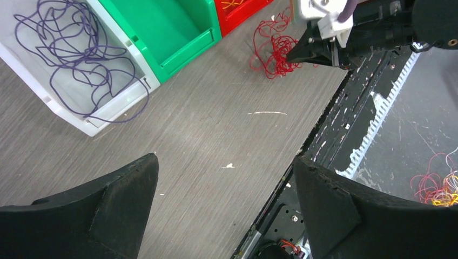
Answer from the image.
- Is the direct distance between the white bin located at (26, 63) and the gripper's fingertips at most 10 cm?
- no
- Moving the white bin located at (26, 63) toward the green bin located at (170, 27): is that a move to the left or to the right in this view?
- right
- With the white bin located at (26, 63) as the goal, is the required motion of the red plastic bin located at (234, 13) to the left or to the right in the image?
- left
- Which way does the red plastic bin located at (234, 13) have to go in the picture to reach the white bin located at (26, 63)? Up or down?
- down
